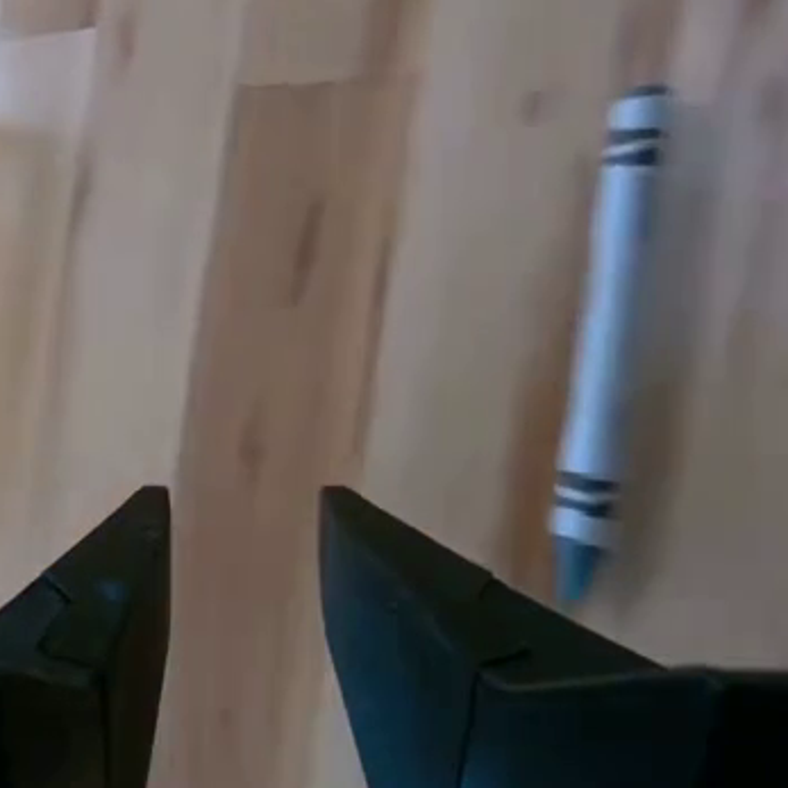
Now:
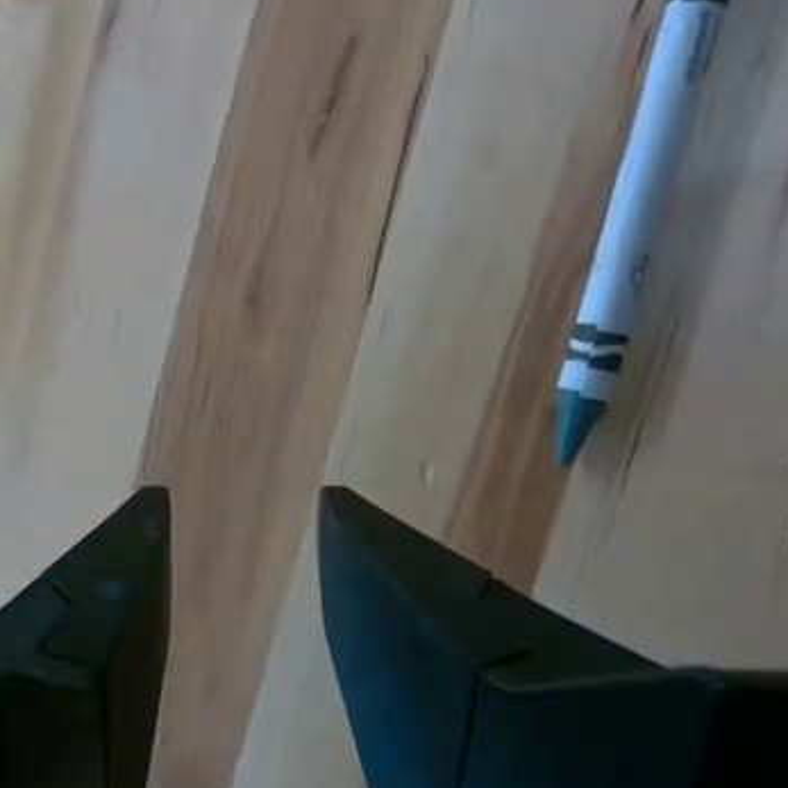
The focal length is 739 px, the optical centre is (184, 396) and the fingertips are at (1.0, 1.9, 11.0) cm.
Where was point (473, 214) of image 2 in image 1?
[451, 366]
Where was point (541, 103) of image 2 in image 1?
[503, 255]
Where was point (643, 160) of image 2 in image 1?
[607, 314]
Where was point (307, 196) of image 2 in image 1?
[291, 345]
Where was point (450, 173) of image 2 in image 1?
[425, 326]
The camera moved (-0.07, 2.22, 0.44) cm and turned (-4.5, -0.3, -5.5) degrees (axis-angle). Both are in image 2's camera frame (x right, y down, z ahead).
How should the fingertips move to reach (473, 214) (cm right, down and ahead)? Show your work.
Same point in image 1: (451, 366)
Lens distortion: small
Without the rotation = (451, 366) rotated by (4.5, 0.3, 5.5) degrees = (461, 334)
Parallax in y = 334 − 214 = 120 px
Pixels from centre = 334 − 396 = -62 px
Depth = (focal length × move down − pixels from centre × move ahead) ÷ parallax = (739 × 2.22 − (-62) × 0.44) ÷ 120 = (1640.58 − (-27.28)) ÷ 120 = 1667.86 ÷ 120 = 13.9 cm
Right of the camera = (x − centre x) × depth ÷ focal length = (473 − 184) × 13.9 ÷ 739 = 5.4 cm
Down from the camera = (y − centre y) × depth ÷ focal length = (214 − 396) × 13.9 ÷ 739 = -3.4 cm
From the fingertips = (right, down, depth) − fingertips = (5.4, -3.4, 13.9) − (1.0, 1.9, 11.0) = (4.4, -5.3, 2.9) cm
Would the fingertips close on that exact spot? no
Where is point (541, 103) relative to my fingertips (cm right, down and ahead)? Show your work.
Same point in image 1: (503, 255)
Lens distortion: small
Without the rotation = (503, 255) rotated by (4.5, 0.3, 5.5) degrees = (528, 226)
Parallax in y = 226 − 103 = 123 px
Pixels from centre = 226 − 396 = -170 px
Depth = (focal length × move down − pixels from centre × move ahead) ÷ parallax = (739 × 2.22 − (-170) × 0.44) ÷ 123 = (1640.58 − (-74.8)) ÷ 123 = 1715.38 ÷ 123 = 13.9 cm
Right of the camera = (x − centre x) × depth ÷ focal length = (541 − 184) × 13.9 ÷ 739 = 6.7 cm
Down from the camera = (y − centre y) × depth ÷ focal length = (103 − 396) × 13.9 ÷ 739 = -5.5 cm
From the fingertips = (right, down, depth) − fingertips = (6.7, -5.5, 13.9) − (1.0, 1.9, 11.0) = (5.7, -7.4, 2.9) cm
Would the fingertips close on that exact spot? no
